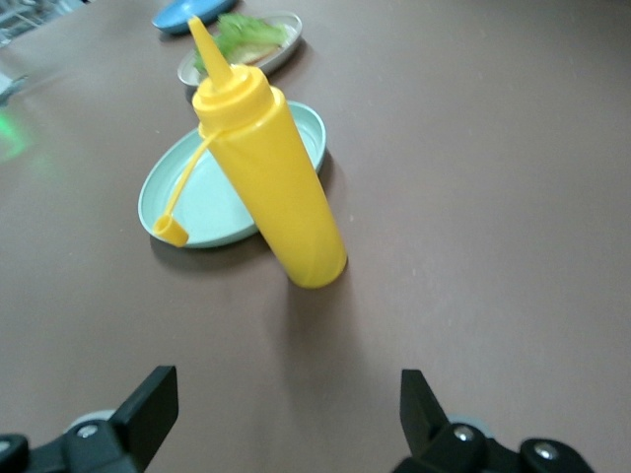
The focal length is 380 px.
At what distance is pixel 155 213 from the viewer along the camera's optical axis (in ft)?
1.216

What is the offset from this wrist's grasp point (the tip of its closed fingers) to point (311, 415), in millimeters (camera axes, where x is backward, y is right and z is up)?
(-56, 7, -43)

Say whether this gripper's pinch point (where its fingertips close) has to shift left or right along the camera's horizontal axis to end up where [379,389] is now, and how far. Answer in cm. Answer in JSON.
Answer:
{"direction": "right", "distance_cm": 4.6}

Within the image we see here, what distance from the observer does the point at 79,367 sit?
0.991 ft

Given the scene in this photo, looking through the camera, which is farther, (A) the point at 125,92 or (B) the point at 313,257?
(A) the point at 125,92

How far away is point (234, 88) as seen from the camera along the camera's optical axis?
0.561 feet

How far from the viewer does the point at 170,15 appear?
83.4 cm

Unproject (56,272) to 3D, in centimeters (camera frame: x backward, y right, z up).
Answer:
(-39.3, -27.2, -3.6)

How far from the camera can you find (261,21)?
613 mm

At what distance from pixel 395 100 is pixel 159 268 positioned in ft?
0.945

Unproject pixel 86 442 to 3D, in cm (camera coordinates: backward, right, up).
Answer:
(-10.0, -6.1, -5.4)

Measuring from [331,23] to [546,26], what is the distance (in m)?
0.304

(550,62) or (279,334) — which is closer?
(279,334)

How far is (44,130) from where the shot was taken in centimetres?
67.6

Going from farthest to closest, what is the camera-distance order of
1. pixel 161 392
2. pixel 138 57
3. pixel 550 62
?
pixel 138 57 > pixel 550 62 > pixel 161 392

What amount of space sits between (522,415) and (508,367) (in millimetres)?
25

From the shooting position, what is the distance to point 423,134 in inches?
13.67

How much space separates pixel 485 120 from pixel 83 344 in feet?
1.294

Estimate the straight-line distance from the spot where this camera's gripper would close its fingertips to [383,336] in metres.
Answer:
0.090

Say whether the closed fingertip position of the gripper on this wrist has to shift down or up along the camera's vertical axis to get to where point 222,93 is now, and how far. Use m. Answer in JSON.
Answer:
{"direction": "up", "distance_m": 0.125}

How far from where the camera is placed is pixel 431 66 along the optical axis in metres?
0.417

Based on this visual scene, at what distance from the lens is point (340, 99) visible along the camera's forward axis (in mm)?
431

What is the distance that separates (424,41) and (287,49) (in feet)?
0.592

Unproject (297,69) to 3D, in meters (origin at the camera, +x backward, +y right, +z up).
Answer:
(-0.515, -0.028, 0.229)

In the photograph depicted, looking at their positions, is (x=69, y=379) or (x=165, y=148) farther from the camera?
(x=165, y=148)

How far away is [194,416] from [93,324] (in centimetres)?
14.8

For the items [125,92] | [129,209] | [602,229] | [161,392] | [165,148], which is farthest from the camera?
[125,92]
